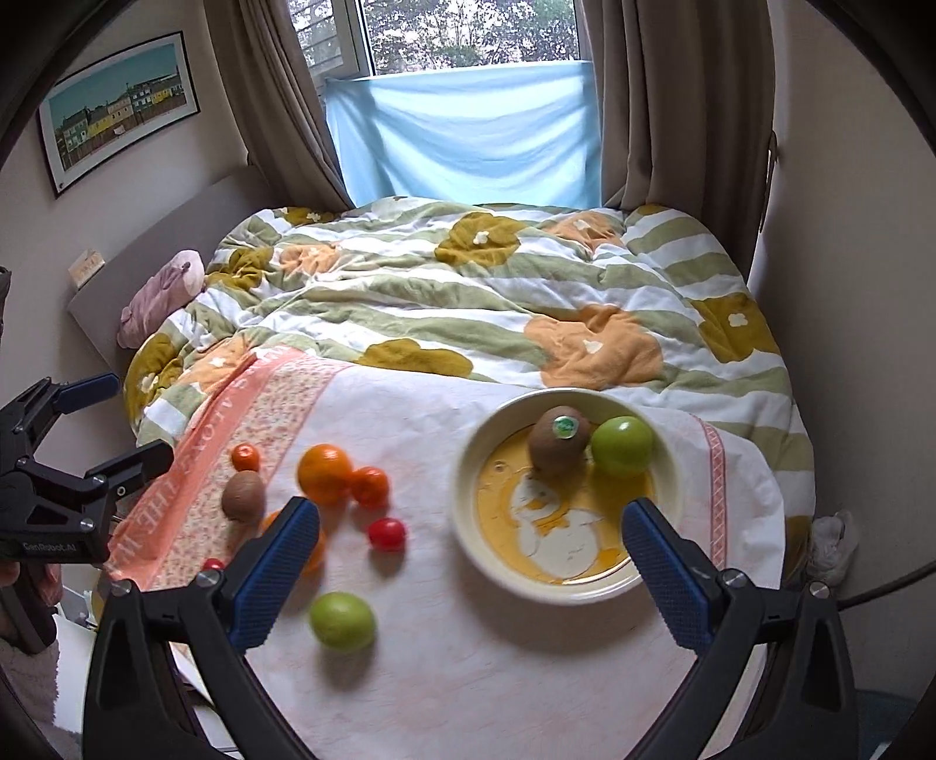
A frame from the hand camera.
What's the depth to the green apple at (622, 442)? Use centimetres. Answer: 27.2 cm
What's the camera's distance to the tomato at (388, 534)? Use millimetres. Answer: 274 mm
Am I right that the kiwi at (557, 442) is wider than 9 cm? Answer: no
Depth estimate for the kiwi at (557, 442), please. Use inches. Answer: 11.4 in
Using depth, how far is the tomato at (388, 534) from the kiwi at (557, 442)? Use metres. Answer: 0.159 m
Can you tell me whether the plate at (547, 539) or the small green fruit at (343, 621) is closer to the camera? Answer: the small green fruit
